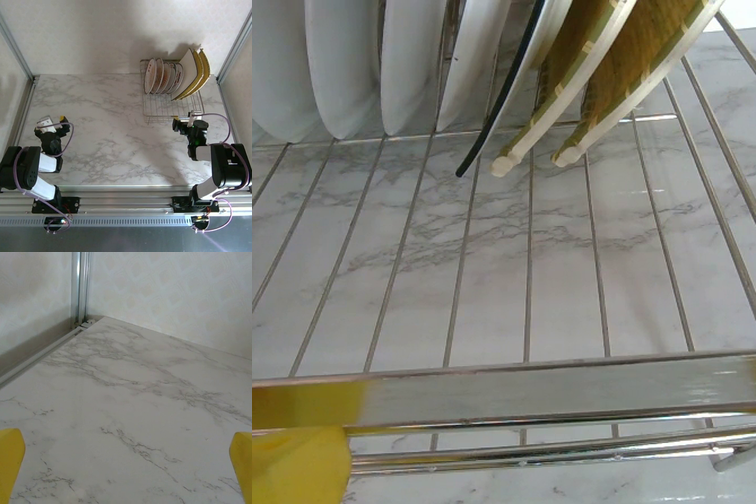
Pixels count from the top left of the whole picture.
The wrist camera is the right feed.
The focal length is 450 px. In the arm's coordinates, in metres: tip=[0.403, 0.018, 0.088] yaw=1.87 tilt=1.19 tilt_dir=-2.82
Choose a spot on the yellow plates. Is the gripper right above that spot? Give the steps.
Yellow plates: pixel (638, 56)
Where the gripper would land: (566, 446)
Gap right in the picture ≈ 0.033 m
Gap up in the picture ≈ 0.167 m
Picture right, in the arm's axes = (cos(yaw), sin(yaw)) = (cos(1.87), sin(1.87)) = (-0.295, 0.956)
Picture up, in the arm's axes = (-sin(yaw), cos(yaw)) = (-0.956, -0.295)
Move = gap right * picture right + gap up * picture up = 0.033 * (-0.295, 0.956) + 0.167 * (-0.956, -0.295) = (-0.169, -0.018) m
Target = tip + move = (0.403, 0.018) + (-0.169, -0.018) = (0.234, 0.000) m
Length of the move = sqrt((-0.169)^2 + (-0.018)^2) = 0.170 m
Lined up (within 0.02 m)? 0.170 >= 0.02, so no
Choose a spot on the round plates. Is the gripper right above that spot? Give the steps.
Round plates: pixel (349, 56)
Where the gripper would land: (566, 446)
Gap right in the picture ≈ -0.107 m
Gap up in the picture ≈ 0.190 m
Picture right, in the arm's axes = (cos(yaw), sin(yaw)) = (cos(1.87), sin(1.87)) = (-0.295, 0.956)
Picture up, in the arm's axes = (-sin(yaw), cos(yaw)) = (-0.956, -0.295)
Move = gap right * picture right + gap up * picture up = -0.107 * (-0.295, 0.956) + 0.190 * (-0.956, -0.295) = (-0.150, -0.158) m
Target = tip + move = (0.403, 0.018) + (-0.150, -0.158) = (0.253, -0.140) m
Length of the move = sqrt((-0.150)^2 + (-0.158)^2) = 0.218 m
Lined up (within 0.02 m)? 0.218 >= 0.02, so no
